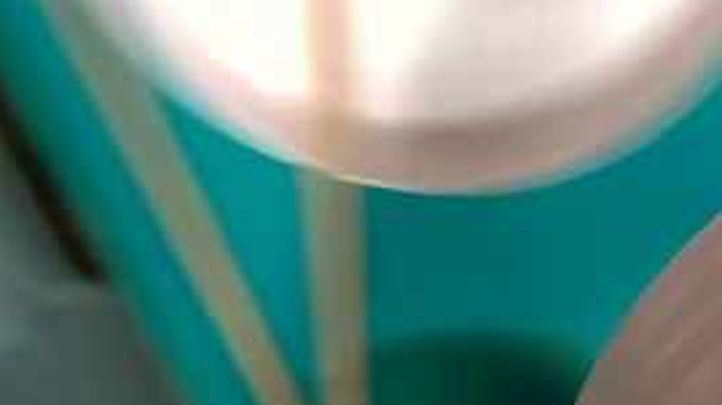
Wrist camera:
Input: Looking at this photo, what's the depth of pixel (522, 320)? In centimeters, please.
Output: 25.9
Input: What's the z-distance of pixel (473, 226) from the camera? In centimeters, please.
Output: 25.3
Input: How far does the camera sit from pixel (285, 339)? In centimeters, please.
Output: 27.8
